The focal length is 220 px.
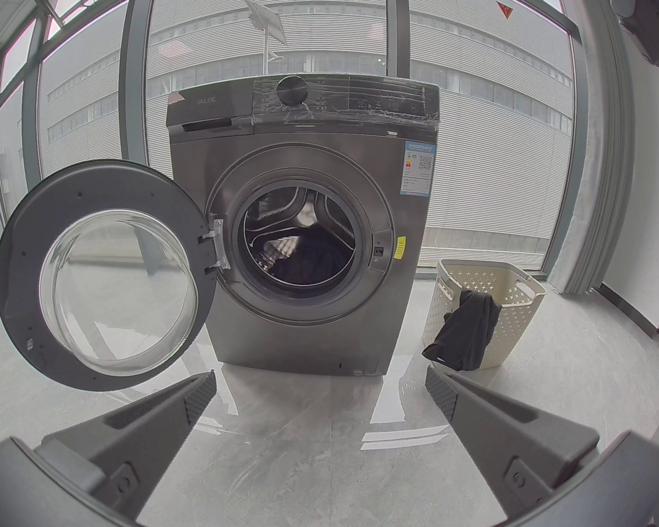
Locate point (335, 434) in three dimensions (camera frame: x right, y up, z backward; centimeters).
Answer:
(2.3, -47.8, -53.5)

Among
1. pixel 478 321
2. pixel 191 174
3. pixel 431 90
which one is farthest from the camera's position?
pixel 478 321

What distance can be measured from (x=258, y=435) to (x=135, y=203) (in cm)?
63.7

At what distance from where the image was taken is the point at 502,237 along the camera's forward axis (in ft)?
4.414

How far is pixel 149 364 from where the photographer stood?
0.318 m

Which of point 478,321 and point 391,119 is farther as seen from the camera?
point 478,321

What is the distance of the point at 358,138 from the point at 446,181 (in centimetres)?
103.1

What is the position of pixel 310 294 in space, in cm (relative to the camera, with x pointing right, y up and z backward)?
(-5.2, -8.4, -60.4)

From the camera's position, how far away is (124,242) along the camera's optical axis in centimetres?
29.5

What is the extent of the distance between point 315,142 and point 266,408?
0.720 meters

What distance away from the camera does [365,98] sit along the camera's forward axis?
0.364 m

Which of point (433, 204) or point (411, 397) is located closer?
point (411, 397)

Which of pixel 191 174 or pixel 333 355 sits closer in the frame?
pixel 191 174

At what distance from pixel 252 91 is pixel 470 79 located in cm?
129.1

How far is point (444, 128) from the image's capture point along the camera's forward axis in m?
1.052

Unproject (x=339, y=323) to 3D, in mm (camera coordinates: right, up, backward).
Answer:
(28, -166, -604)

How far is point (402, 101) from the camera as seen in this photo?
1.193 ft

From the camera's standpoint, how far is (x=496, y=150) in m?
1.091

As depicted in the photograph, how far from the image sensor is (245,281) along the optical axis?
556mm

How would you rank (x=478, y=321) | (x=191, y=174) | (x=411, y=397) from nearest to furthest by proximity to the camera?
1. (x=191, y=174)
2. (x=478, y=321)
3. (x=411, y=397)

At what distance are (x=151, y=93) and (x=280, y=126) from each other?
1.325 meters

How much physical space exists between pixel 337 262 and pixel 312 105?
42.5cm

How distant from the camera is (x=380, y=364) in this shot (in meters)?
0.682
